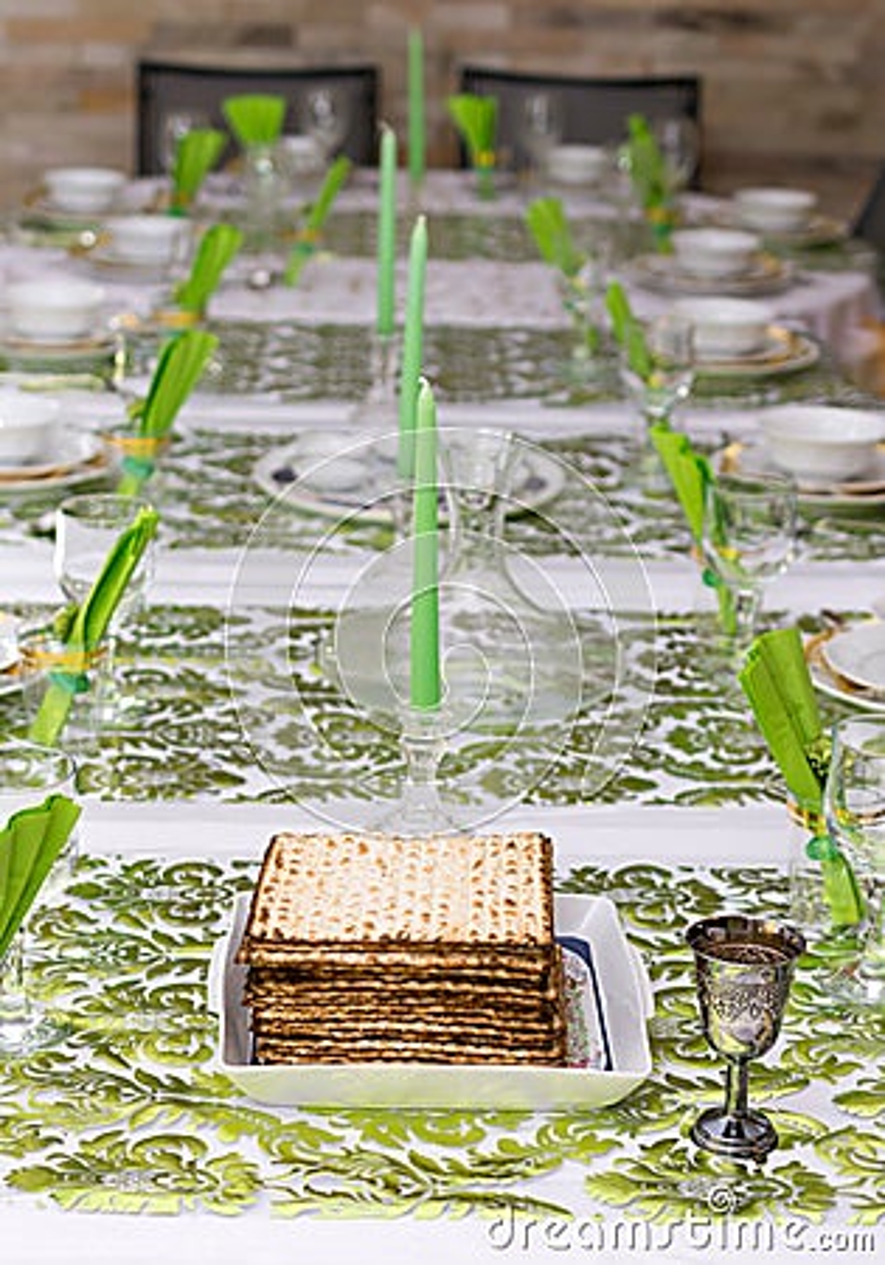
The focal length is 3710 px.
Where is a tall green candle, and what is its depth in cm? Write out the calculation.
Location: (425, 563)
Endpoints: (425, 383), (425, 709)
Apparent span = 709 - 383 = 326 px
Actual span ≈ 21.8 cm
Distance = focal length × actual span / apparent span = 3710 × 21.8 / 326 = 248.1 cm
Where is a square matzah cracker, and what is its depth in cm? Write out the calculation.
Location: (403, 895)
Endpoints: (254, 898), (549, 889)
Apparent span = √((549 - 254)² + (898 - 889)²) = 295 px
Actual span ≈ 17.9 cm
Distance = focal length × actual span / apparent span = 3710 × 17.9 / 295 = 225.1 cm
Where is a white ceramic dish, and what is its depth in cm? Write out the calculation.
Location: (459, 1078)
Endpoints: (217, 1061), (650, 1016)
Apparent span = √((650 - 217)² + (1061 - 1016)²) = 435 px
Actual span ≈ 25.6 cm
Distance = focal length × actual span / apparent span = 3710 × 25.6 / 435 = 218.3 cm
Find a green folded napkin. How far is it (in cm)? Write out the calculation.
Location: (799, 751)
Endpoints: (765, 633), (847, 926)
Apparent span = √((847 - 765)² + (926 - 633)²) = 304 px
Actual span ≈ 20.0 cm
Distance = focal length × actual span / apparent span = 3710 × 20.0 / 304 = 244.1 cm
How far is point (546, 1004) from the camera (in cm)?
218.4
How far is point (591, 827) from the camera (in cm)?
259.5
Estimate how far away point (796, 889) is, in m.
2.44
